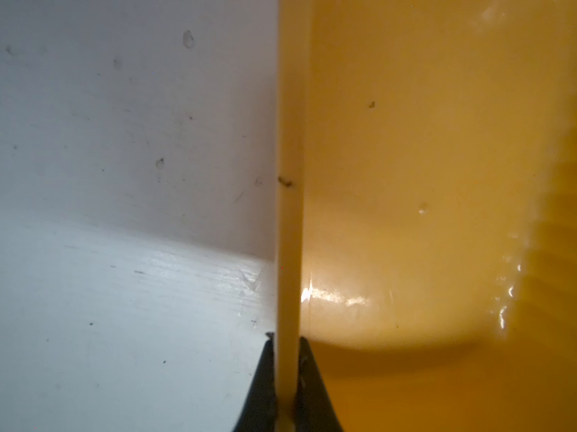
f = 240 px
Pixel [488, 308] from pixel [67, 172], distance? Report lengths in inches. The distance is about 9.0 inches.
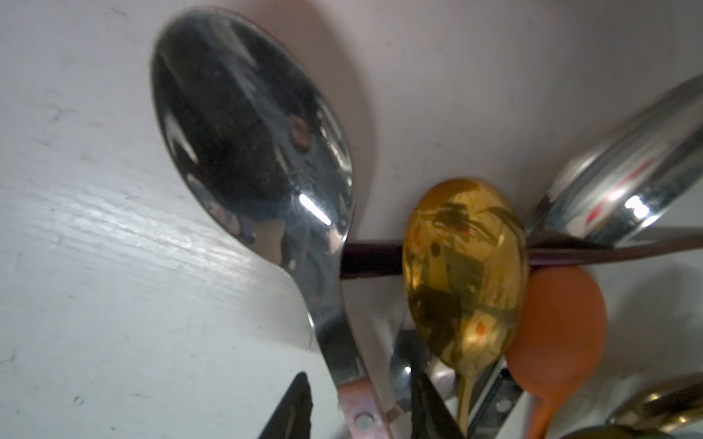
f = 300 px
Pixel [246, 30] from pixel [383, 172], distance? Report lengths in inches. The distance is about 1.8 inches.
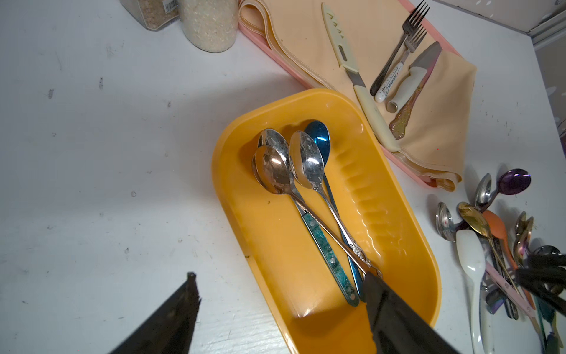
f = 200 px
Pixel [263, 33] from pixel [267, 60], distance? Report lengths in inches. The distance is about 1.2 inches.
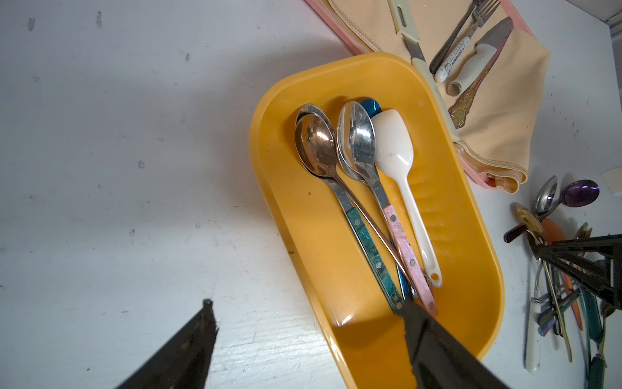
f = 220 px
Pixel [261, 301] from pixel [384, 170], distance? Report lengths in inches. The distance is about 6.5 inches.
